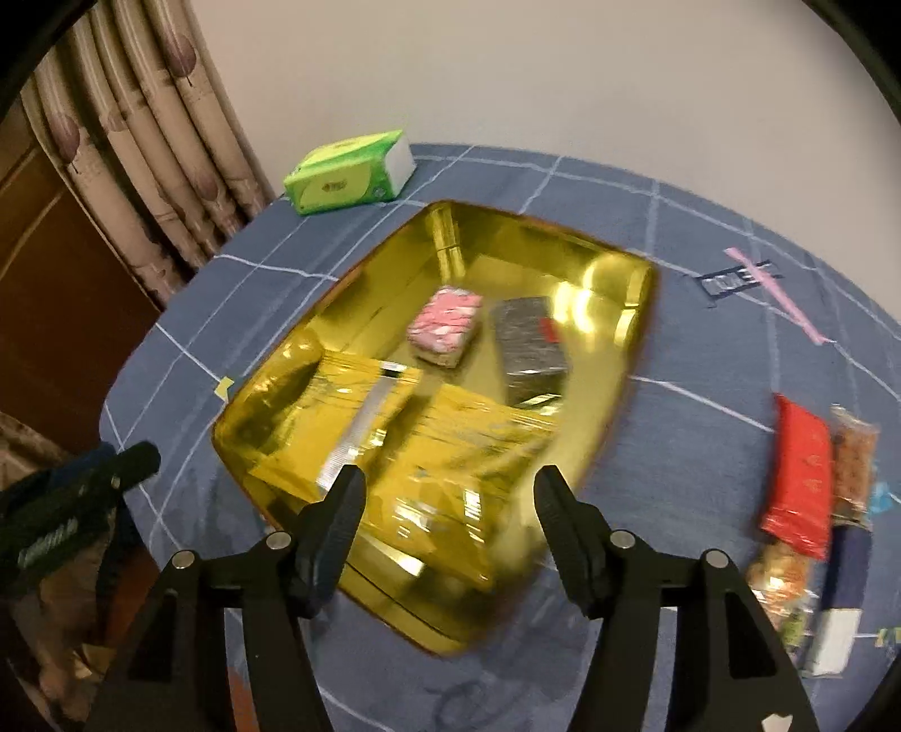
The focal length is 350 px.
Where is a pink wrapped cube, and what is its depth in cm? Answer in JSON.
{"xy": [445, 324], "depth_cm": 20.6}
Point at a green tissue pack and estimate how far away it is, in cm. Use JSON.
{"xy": [349, 172], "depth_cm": 31.3}
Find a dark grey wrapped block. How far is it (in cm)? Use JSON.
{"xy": [532, 344], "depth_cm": 18.7}
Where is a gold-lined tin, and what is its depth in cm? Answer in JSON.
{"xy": [265, 394], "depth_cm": 18.9}
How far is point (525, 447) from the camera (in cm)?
17.1
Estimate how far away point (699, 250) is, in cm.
24.7
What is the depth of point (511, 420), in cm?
18.6
